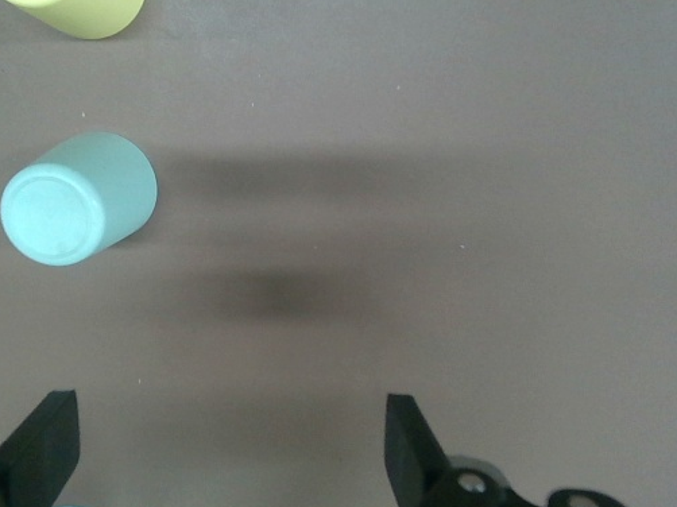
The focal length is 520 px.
> Planning a pinch grasp on the blue cup at <86, 194>: how wide is it? Roughly is fine.
6 centimeters wide.
> Need depth of the blue cup at <86, 194> from the camera. Roughly is fine.
It's 27 centimeters away.
